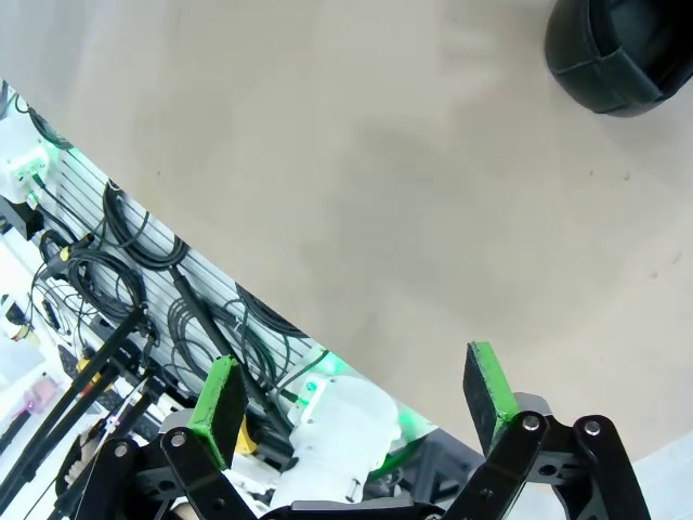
Of pixel (136,98) and pixel (591,297), the more distant from the viewpoint is pixel (136,98).
The depth of pixel (553,347) is twenty-nine centimetres.
Comparing how far pixel (613,243) and pixel (582,348) are from the camera, the farther is pixel (582,348).
